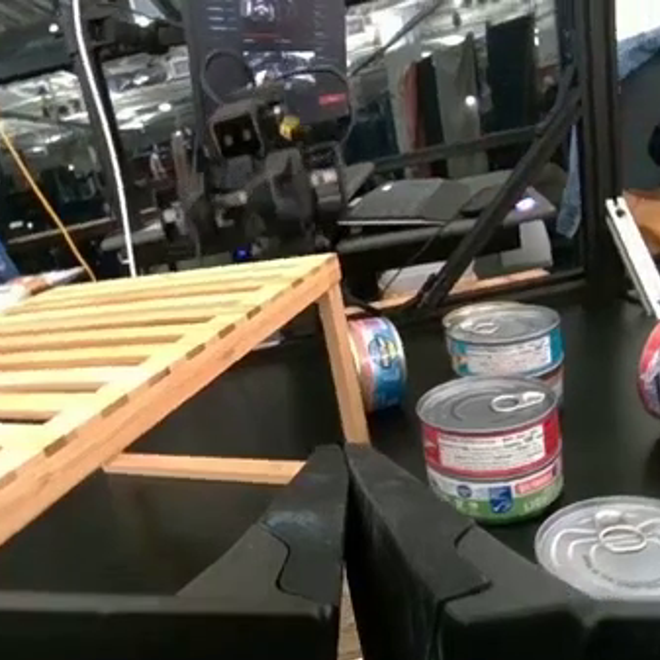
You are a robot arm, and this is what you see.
Query: Side offset from my fingertips to the can at (625, 547)?
Result: right: 14.8 cm
Query: how far forward must the claw go to be level with the small tin at (486, 414)
Result: 25.7 cm
Query: How far does the TCP still need to travel forward to reach the level of the can at (625, 547)?
Result: 15.2 cm
Query: Is the small tin at (486, 414) on the left or right of the gripper as seen in the photo?
Result: right
